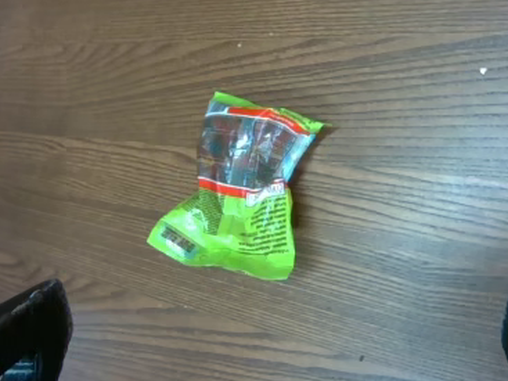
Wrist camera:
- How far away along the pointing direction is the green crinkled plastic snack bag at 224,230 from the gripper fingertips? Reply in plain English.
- The green crinkled plastic snack bag at 224,230 is 26 cm ahead.
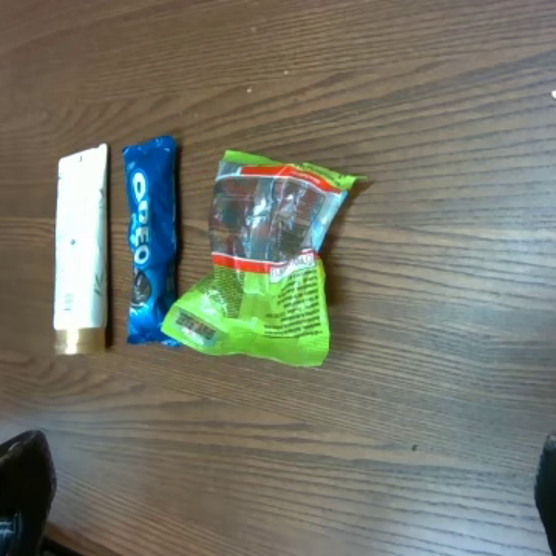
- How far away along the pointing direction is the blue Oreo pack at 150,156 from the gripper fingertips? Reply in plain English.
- The blue Oreo pack at 150,156 is 39 cm ahead.
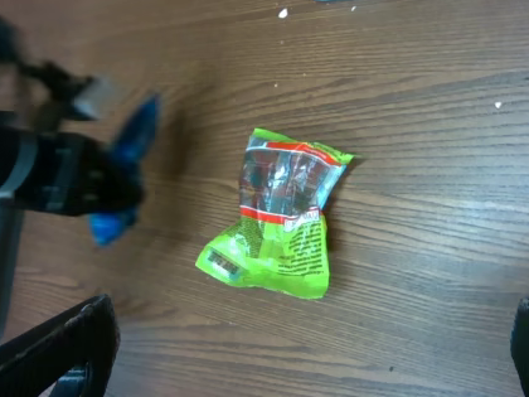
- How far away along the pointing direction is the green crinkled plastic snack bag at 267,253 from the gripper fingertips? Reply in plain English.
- The green crinkled plastic snack bag at 267,253 is 26 cm ahead.
